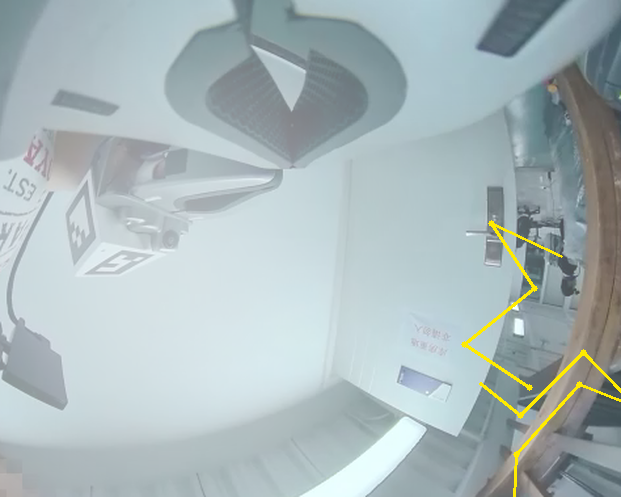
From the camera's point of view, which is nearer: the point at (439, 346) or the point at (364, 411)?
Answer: point at (439, 346)
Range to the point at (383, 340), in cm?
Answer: 104.3
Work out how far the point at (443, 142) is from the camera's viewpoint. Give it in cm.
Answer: 85.8
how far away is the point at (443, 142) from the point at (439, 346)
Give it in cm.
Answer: 101.5
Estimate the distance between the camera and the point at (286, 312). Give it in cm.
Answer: 102.7
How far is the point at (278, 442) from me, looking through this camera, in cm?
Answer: 101.5
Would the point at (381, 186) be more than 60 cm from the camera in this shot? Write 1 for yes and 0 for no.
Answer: 1
